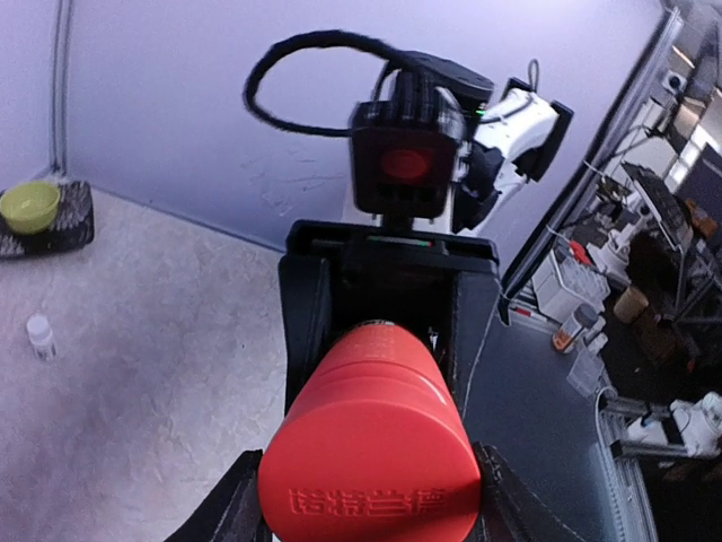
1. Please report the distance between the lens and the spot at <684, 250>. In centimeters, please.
52.5 centimeters.
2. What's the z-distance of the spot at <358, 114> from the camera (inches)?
4.5 inches.
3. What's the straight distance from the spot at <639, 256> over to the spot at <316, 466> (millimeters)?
4023 millimeters.
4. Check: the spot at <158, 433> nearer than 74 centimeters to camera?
Yes.
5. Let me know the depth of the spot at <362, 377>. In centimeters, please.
8.9 centimeters.
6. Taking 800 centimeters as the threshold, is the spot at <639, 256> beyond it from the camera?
No.
